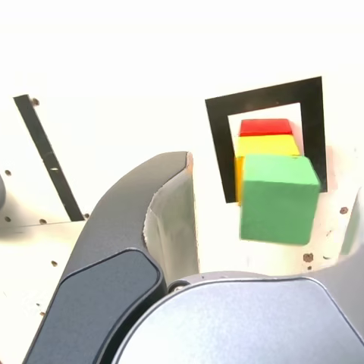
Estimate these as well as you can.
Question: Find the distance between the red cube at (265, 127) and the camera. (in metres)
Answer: 0.235m

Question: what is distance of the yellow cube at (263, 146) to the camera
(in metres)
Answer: 0.204m

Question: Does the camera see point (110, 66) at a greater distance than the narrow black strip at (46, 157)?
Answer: no

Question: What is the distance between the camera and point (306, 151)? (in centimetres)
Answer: 26.1cm

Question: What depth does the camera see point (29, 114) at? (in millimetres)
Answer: 306mm

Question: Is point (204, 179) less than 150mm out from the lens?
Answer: no

